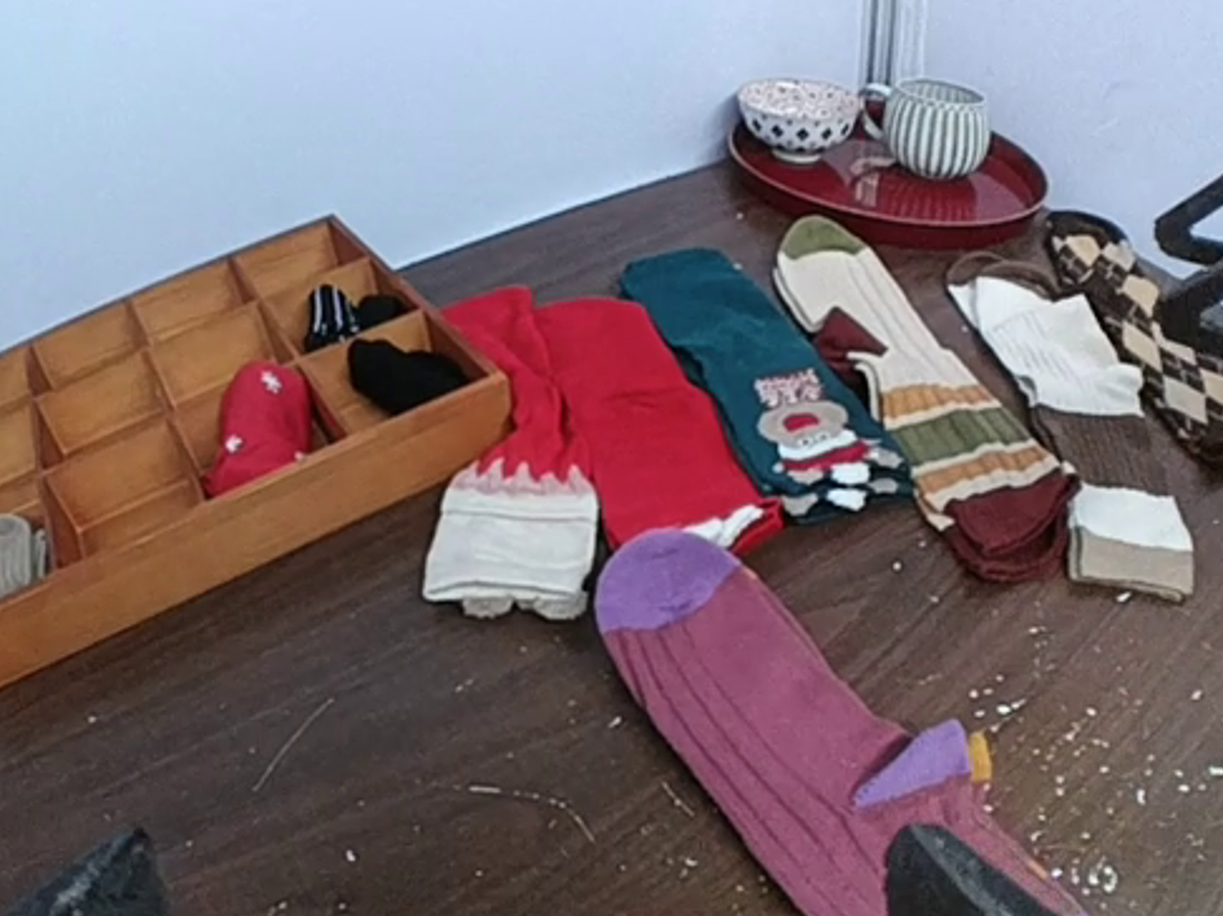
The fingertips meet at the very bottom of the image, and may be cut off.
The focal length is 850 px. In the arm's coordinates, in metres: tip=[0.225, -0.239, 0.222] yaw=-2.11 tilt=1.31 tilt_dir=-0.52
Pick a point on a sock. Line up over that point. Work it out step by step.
Sock: at (1131, 534)
Where the gripper would land: below the image
Error right in the image: about 0.296 m
Error up in the image: about 0.214 m
Image right, in the arm's axes = (cos(yaw), sin(yaw)) = (cos(-2.11), sin(-2.11)) = (-0.513, -0.858)
Image up, in the arm's axes = (-sin(yaw), cos(yaw)) = (0.858, -0.513)
Move = error right * image right + error up * image up = 0.296 * (-0.513, -0.858) + 0.214 * (0.858, -0.513) = (0.032, -0.364) m
New position = tip + move = (0.225, -0.239) + (0.032, -0.364) = (0.257, -0.603) m
Distance to move = sqrt(0.032^2 + (-0.364)^2) = 0.365 m
Lined up to begin with (within 0.02 m)? 0.365 >= 0.02, so no
